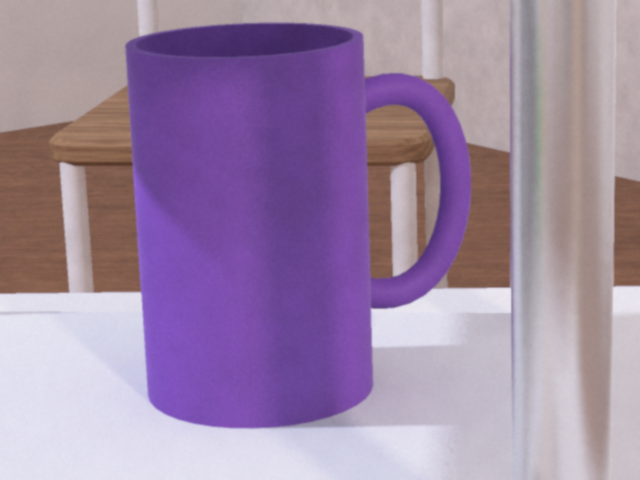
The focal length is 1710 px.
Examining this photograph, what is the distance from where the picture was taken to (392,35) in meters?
4.195

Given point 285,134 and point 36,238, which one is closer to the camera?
point 285,134

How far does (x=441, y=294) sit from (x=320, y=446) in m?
0.207

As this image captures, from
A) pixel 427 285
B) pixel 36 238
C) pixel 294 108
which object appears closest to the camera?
pixel 294 108

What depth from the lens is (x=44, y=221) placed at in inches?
135.75

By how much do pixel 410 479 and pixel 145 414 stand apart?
0.318 feet

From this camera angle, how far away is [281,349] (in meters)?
0.504

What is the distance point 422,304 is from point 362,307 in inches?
6.29

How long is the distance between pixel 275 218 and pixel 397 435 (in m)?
0.073

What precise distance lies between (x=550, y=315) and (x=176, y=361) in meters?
0.181

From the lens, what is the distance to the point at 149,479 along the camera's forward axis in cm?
47.5

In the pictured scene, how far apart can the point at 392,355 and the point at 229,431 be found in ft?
0.269

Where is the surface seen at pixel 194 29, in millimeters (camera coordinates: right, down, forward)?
(-40, -67, 543)

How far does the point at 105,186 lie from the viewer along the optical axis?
12.237 feet

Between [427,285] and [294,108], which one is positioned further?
[427,285]

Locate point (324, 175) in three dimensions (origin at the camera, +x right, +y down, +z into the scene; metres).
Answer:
(0.001, -0.019, 0.498)

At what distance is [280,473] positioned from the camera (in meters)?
0.476

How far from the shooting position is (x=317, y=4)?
442.5 cm

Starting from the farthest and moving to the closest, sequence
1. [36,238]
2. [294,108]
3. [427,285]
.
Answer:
1. [36,238]
2. [427,285]
3. [294,108]

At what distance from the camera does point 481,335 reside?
587mm

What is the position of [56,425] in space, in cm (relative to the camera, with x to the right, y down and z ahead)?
(-8.0, 5.6, 51.8)

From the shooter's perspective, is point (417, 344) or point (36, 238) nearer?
point (417, 344)

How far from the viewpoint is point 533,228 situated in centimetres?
35.6
